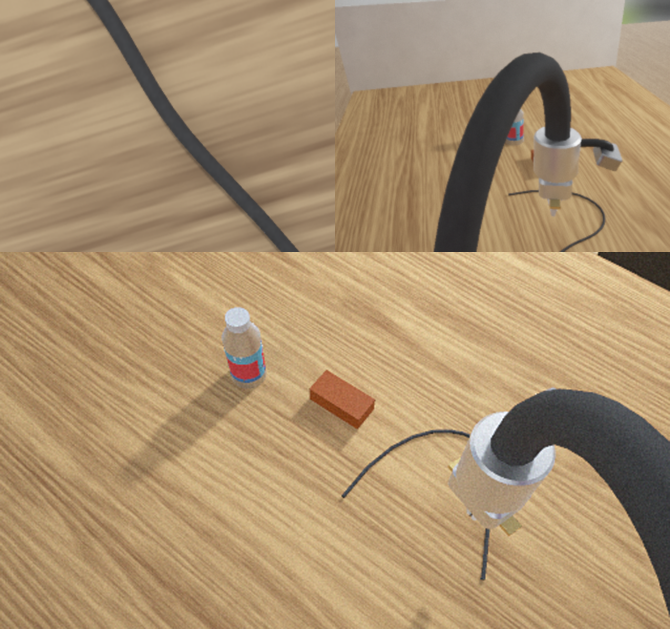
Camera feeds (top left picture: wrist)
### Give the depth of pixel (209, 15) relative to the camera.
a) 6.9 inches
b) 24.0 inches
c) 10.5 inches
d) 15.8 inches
a

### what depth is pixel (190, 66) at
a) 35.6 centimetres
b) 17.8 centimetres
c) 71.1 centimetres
b

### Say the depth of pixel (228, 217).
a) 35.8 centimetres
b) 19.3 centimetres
b

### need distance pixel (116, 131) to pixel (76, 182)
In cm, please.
2.3 centimetres

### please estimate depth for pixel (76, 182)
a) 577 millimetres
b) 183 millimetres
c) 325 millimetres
b

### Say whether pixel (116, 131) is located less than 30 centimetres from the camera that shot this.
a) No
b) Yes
b

